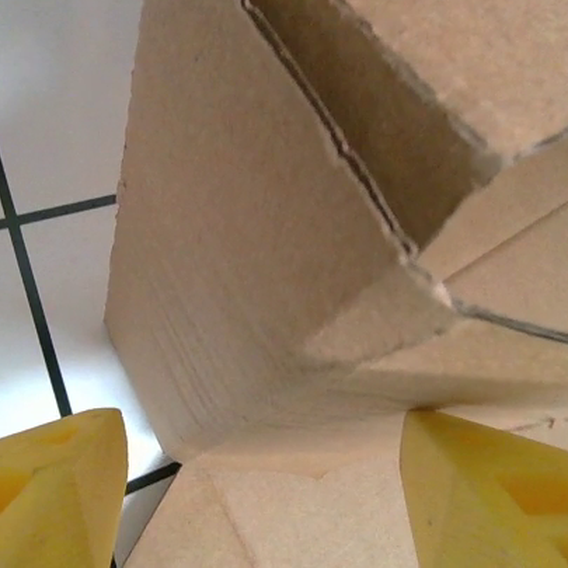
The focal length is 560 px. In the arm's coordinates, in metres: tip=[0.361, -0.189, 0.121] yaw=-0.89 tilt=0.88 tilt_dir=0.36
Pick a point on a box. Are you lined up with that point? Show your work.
Box: at (424, 234)
Spot straight below the gripper: (157, 438)
Offset right in the image ~ -0.006 m (measured in the arm's xy plane; from this camera angle, the point appears right of the landing spot)
Offset up in the image ~ 0.016 m
Image right, in the arm's axes = (cos(yaw), sin(yaw)) = (cos(-0.89), sin(-0.89)) = (0.629, -0.777)
Image up, in the arm's axes = (-sin(yaw), cos(yaw)) = (0.777, 0.629)
Move = offset right * image right + offset up * image up = -0.006 * (0.629, -0.777) + 0.016 * (0.777, 0.629) = (0.009, 0.015) m
Target = tip + move = (0.361, -0.189) + (0.009, 0.015) = (0.370, -0.174) m
Distance to move = sqrt(0.009**2 + 0.015**2) = 0.017 m
Lined up (within 0.02 m)? 0.017 < 0.02, so yes
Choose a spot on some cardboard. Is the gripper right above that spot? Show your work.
Cardboard: at (219, 518)
Spot straight below the gripper: (157, 438)
Offset right in the image ~ 0.028 m
Offset up in the image ~ -0.025 m
Image right, in the arm's axes = (cos(yaw), sin(yaw)) = (cos(-0.89), sin(-0.89)) = (0.629, -0.777)
Image up, in the arm's axes = (-sin(yaw), cos(yaw)) = (0.777, 0.629)
Move = offset right * image right + offset up * image up = 0.028 * (0.629, -0.777) + (-0.025) * (0.777, 0.629) = (-0.002, -0.037) m
Target = tip + move = (0.361, -0.189) + (-0.002, -0.037) = (0.359, -0.226) m
Distance to move = sqrt((-0.002)**2 + (-0.037)**2) = 0.037 m
Lined up (within 0.02 m)? 0.037 >= 0.02, so no
